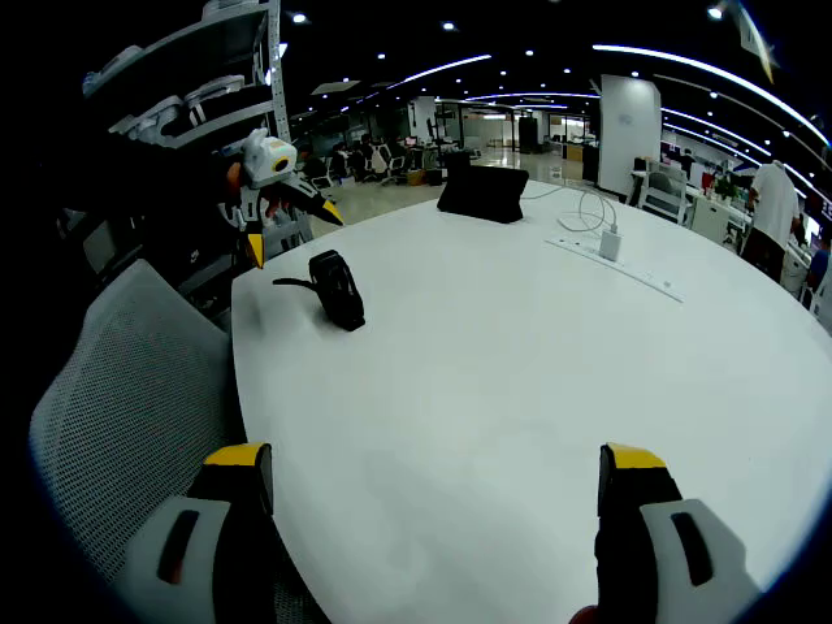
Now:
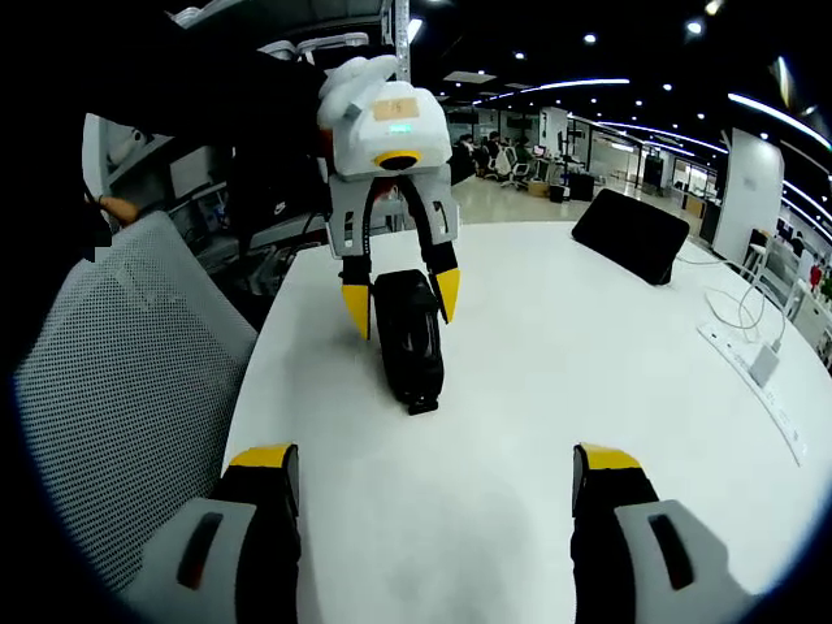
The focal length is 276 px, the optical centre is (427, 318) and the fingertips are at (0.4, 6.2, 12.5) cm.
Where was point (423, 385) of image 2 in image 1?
[353, 313]
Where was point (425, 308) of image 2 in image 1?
[342, 266]
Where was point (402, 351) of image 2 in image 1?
[335, 290]
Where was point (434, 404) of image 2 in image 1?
[363, 320]
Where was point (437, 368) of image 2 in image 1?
[358, 300]
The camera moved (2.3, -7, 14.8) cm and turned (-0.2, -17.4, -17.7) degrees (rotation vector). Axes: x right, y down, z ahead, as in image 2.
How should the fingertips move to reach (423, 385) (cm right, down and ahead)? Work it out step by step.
Match in image 1: (353, 313)
Lens distortion: small
Without the rotation = (353, 313) rotated by (0.2, 17.4, 17.7) degrees = (442, 303)
Parallax in y = 303 - 385 = -82 px
Pixels from centre = 303 - 318 = -15 px
Depth = (focal length * move down - pixels from centre * move ahead) / parallax = (276 * (-7) - (-15) * 14.8) / (-82) = (-1932 - (-222)) / (-82) = -1710 / (-82) = 20.9 cm
Right of the camera = (x - centre x) * depth / focal length = (423 - 427) * 20.9 / 276 = -0.3 cm
Down from the camera = (y - centre y) * depth / focal length = (385 - 318) * 20.9 / 276 = 5.1 cm
From the fingertips = (right, down, depth) - fingertips = (-0.3, 5.1, 20.9) - (0.4, 6.2, 12.5) = (-0.7, -1.1, 8.4) cm
Between the fingers? no
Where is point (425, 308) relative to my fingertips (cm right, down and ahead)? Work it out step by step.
Match in image 1: (342, 266)
Lens distortion: too large to triangulate
Estimated depth ≈ 18.8 cm
Right of the camera = (x - centre x) * depth / focal length = (425 - 427) * 18.8 / 276 = -0.1 cm
Down from the camera = (y - centre y) * depth / focal length = (308 - 318) * 18.8 / 276 = -0.7 cm
From the fingertips = (right, down, depth) - fingertips = (-0.1, -0.7, 18.8) - (0.4, 6.2, 12.5) = (-0.5, -6.9, 6.3) cm
Between the fingers? no
